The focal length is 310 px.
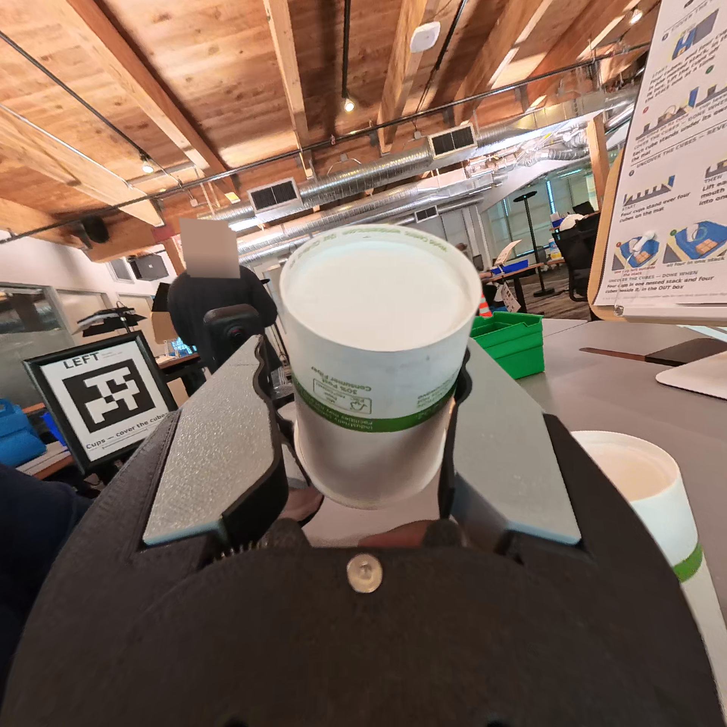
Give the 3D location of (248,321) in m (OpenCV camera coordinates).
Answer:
(-0.099, -0.036, 0.261)

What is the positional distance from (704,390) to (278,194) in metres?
4.917

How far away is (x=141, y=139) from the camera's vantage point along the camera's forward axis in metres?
3.447

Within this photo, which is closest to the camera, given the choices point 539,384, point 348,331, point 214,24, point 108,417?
point 348,331

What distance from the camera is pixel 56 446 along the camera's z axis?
1637mm

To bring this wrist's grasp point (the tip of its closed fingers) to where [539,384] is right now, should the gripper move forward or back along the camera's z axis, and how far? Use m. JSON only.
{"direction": "forward", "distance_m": 0.360}

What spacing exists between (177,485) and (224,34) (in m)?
3.956

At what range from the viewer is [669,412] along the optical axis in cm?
34.3

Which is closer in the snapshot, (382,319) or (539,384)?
(382,319)

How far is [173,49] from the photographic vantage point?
2.590m

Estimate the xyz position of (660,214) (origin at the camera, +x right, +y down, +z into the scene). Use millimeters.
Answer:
(339, -169, 348)

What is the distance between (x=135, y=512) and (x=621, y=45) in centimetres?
707.7

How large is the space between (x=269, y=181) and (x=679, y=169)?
567.8 centimetres

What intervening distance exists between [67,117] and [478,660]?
4.653 metres

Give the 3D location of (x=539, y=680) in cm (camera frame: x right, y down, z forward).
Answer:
(2.3, 4.1, 4.0)

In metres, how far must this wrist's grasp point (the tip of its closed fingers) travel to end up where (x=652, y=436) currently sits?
0.351

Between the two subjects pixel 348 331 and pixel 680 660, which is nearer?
pixel 680 660

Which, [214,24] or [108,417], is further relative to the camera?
[214,24]

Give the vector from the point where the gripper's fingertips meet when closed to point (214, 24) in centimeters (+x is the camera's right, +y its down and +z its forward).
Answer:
(-121.0, -274.7, 233.1)

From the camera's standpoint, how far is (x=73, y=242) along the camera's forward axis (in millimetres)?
4559

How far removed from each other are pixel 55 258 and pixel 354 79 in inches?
183.90

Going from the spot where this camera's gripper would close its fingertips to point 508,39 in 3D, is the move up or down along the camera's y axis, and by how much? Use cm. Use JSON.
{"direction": "up", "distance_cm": 352.8}

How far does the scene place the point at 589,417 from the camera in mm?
380

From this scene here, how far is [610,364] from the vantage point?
503 mm

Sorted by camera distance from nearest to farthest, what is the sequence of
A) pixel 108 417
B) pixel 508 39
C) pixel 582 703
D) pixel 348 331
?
pixel 582 703 < pixel 348 331 < pixel 108 417 < pixel 508 39

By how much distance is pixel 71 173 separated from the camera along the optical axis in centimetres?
318.0

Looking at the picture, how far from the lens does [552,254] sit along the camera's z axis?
3.331 meters
